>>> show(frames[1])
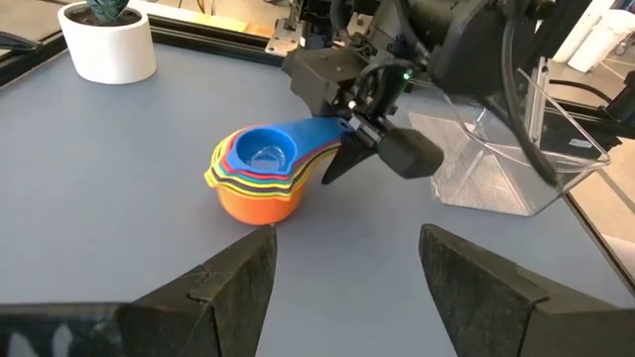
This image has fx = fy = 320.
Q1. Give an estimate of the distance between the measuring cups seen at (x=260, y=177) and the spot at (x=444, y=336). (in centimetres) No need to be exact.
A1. 20 centimetres.

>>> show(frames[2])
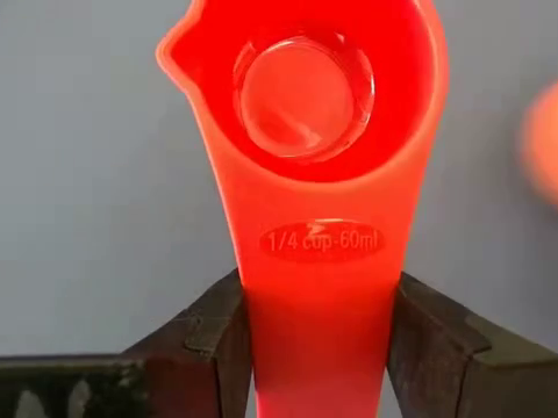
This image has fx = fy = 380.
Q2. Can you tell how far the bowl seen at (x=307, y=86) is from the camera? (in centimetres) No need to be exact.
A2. 9 centimetres.

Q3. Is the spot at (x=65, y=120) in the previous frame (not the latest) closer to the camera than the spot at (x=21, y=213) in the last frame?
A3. No.

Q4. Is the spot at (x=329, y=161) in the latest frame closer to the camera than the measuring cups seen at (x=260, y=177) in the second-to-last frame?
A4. Yes.

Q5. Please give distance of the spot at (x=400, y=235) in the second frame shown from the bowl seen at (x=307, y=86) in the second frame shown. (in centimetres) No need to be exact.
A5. 4 centimetres.

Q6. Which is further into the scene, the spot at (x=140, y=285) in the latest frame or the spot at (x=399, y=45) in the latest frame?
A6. The spot at (x=140, y=285) in the latest frame.

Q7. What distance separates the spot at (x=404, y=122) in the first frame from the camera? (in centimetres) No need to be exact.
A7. 48 centimetres.

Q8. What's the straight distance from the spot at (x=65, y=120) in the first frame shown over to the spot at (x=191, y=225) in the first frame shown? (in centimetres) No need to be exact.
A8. 21 centimetres.

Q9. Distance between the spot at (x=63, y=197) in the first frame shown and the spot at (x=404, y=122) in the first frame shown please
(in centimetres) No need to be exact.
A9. 42 centimetres.

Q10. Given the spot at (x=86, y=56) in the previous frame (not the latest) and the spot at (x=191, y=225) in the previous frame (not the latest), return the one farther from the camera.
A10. The spot at (x=86, y=56) in the previous frame (not the latest).

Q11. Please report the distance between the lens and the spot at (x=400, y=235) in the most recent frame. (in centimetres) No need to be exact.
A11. 8 centimetres.

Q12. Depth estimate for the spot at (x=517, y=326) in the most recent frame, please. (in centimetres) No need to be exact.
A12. 18 centimetres.

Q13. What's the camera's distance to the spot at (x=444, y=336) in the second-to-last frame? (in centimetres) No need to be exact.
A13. 25 centimetres.

